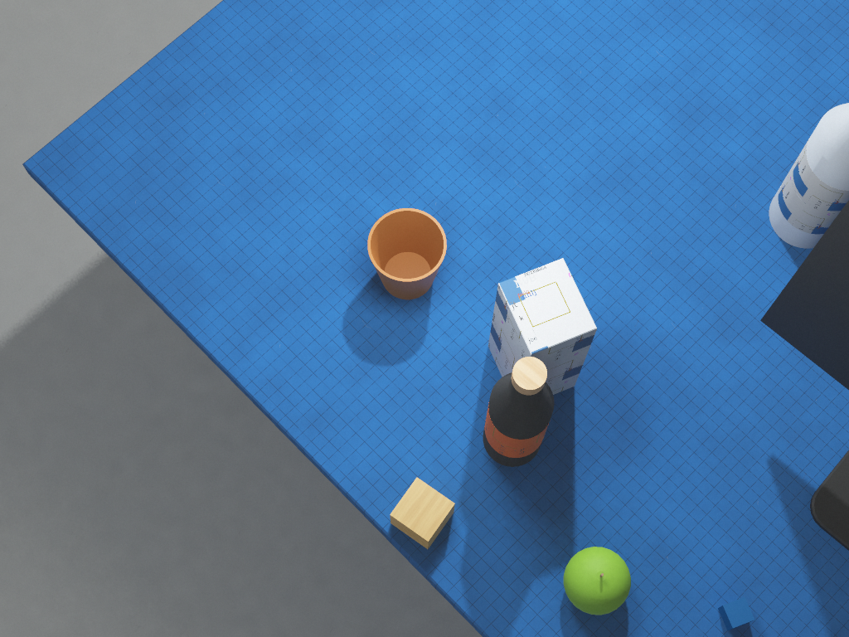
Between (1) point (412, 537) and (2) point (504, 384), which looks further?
(1) point (412, 537)

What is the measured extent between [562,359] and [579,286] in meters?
0.179

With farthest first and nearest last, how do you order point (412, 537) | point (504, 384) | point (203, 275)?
point (203, 275) → point (412, 537) → point (504, 384)

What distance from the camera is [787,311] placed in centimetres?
124.8

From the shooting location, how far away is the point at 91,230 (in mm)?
1467

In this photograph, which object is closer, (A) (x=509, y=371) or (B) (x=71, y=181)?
(A) (x=509, y=371)

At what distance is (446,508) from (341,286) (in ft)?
0.900

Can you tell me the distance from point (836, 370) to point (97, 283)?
1.293 metres

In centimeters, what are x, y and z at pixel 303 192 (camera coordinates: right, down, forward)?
(-13.2, -13.8, 148.3)

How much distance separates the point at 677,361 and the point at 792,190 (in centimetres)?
21.0

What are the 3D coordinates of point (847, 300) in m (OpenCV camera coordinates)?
(0.359, -0.015, 1.153)

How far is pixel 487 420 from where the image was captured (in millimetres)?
1304

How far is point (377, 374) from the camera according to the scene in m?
1.416

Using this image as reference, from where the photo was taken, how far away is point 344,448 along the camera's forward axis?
4.559ft

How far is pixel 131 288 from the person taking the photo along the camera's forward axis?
2.179 m

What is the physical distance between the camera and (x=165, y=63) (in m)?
1.533

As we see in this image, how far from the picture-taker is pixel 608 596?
4.227ft

